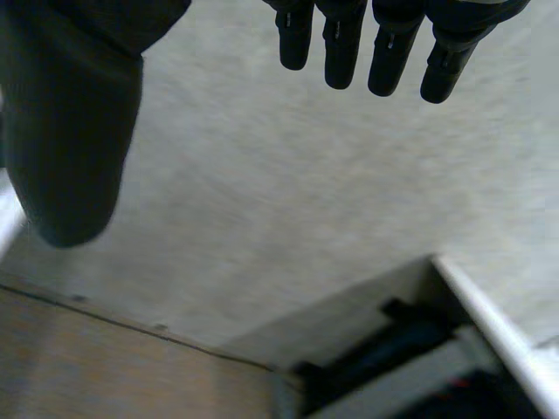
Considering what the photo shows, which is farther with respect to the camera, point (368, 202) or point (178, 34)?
point (368, 202)

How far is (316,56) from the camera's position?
645 mm

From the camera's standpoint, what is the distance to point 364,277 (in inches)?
42.78

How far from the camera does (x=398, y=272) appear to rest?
3.613 feet

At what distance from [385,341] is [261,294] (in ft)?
1.670

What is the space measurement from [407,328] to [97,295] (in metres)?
1.000

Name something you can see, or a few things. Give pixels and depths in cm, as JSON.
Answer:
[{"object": "white ledge", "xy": [489, 324], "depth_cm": 86.1}]

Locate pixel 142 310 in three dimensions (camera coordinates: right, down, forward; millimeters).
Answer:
(-399, 310, 1022)

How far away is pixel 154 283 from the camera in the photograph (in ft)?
3.138

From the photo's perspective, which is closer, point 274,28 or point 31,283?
point 274,28

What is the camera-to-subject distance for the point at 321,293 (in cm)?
110.4

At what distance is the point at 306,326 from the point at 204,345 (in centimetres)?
35.7

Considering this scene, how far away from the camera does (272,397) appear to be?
4.155 feet

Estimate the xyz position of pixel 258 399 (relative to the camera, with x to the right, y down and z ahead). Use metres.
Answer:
(-0.062, 0.683, 1.211)

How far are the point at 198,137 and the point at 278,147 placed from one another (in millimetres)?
170

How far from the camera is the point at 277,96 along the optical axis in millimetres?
681

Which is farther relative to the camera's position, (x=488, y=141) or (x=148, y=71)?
(x=488, y=141)

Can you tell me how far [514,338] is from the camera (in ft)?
2.690
